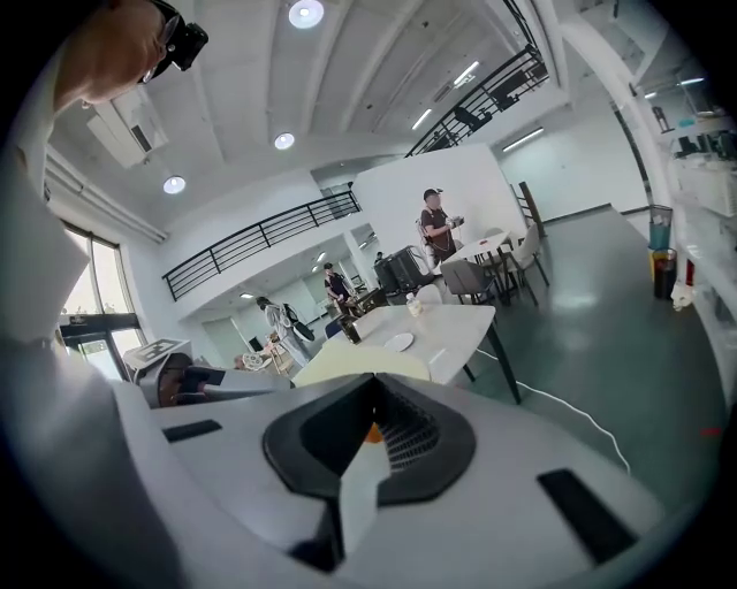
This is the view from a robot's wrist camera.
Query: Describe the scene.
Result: A gripper with black jaws is in the foreground of a bright, high-ceilinged room with white walls and a dark green floor. Ahead of it are white tables and chairs, with several people standing farther back. A black railing runs along an upper level, and shelves line the right side.
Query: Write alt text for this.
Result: Wide-angle gripper view of people and white tables in a bright room with an upper-level railing.
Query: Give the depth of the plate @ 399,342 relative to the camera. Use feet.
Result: 2.7 ft
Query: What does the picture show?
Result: A fisheye view over a gripper shows a large white room with tables, chairs and several people standing in it.
